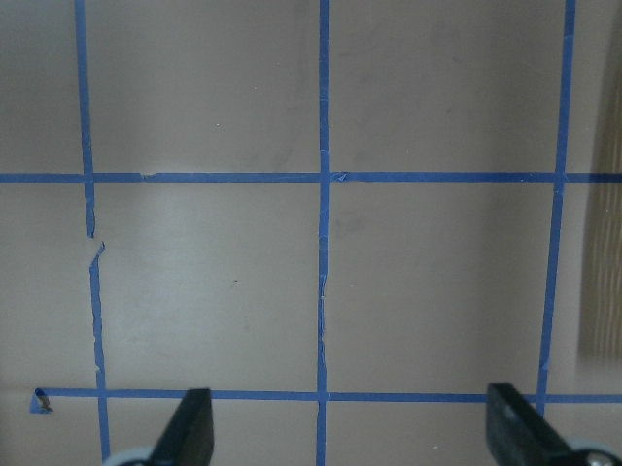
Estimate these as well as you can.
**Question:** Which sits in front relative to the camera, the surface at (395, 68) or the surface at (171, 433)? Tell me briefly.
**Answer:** Pretty sure it's the surface at (171, 433).

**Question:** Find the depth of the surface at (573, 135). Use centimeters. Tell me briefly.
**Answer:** Close to 45 cm.

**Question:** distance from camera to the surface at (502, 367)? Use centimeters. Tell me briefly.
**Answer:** It's 49 cm away.

